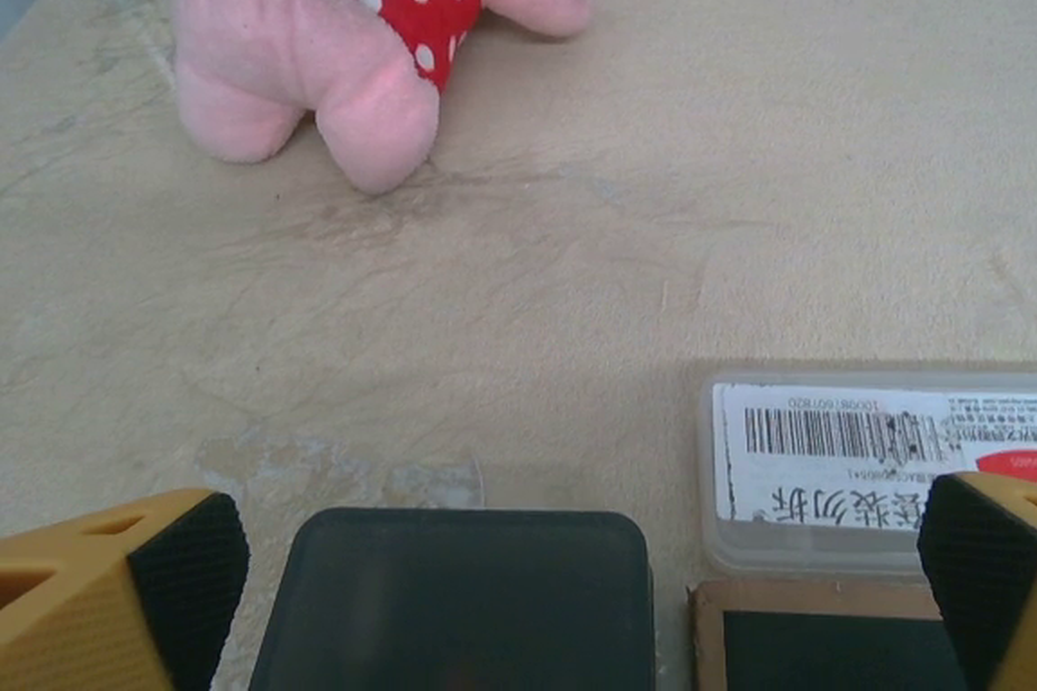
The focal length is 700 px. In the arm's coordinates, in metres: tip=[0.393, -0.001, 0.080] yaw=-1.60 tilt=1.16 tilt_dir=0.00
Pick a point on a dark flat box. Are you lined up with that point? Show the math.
Dark flat box: at (452, 601)
Spot straight below the gripper: (587, 592)
Error right in the picture ≈ -0.024 m
Error up in the picture ≈ -0.002 m
Picture right, in the arm's axes = (cos(yaw), sin(yaw)) = (cos(-1.60), sin(-1.60)) = (-0.029, -1.000)
Picture up, in the arm's axes = (-sin(yaw), cos(yaw)) = (1.000, -0.029)
Move = error right · picture right + error up · picture up = -0.024 · (-0.029, -1.000) + (-0.002) · (1.000, -0.029) = (-0.001, 0.024) m
Target = tip + move = (0.393, -0.001) + (-0.001, 0.024) = (0.392, 0.023) m
Length of the move = √((-0.001)² + 0.024²) = 0.024 m
Lined up (within 0.02 m)? 0.024 ≥ 0.02, so no
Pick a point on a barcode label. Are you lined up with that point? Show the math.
Barcode label: at (901, 448)
Spot straight below the gripper: (587, 592)
Error right in the picture ≈ 0.065 m
Error up in the picture ≈ 0.030 m
Picture right, in the arm's axes = (cos(yaw), sin(yaw)) = (cos(-1.60), sin(-1.60)) = (-0.029, -1.000)
Picture up, in the arm's axes = (-sin(yaw), cos(yaw)) = (1.000, -0.029)
Move = error right · picture right + error up · picture up = 0.065 · (-0.029, -1.000) + 0.030 · (1.000, -0.029) = (0.028, -0.066) m
Target = tip + move = (0.393, -0.001) + (0.028, -0.066) = (0.421, -0.067) m
Length of the move = √(0.028² + (-0.066)²) = 0.072 m
Lined up (within 0.02 m)? 0.072 ≥ 0.02, so no
